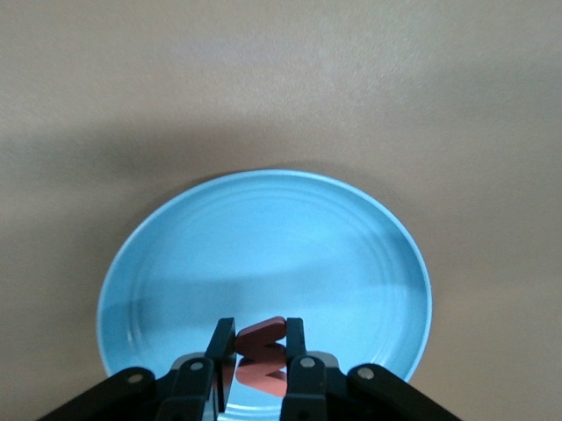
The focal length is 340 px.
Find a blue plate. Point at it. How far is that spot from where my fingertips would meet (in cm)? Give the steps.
Where the fingertips would meet: at (260, 335), depth ≈ 16.4 cm
Blue plate: at (252, 246), depth ≈ 20.6 cm
Forward = object depth - fingertip depth = 20.6 - 16.4 = 4.2 cm
Right of the fingertips ≈ -0.8 cm
Down from the fingertips ≈ -3.9 cm
Total distance = √(forward² + right² + down²) = √(4.2² + (-0.8)² + (-3.9)²) = 5.8 cm
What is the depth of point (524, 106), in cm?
20.7
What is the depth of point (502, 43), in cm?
19.5
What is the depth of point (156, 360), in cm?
21.6
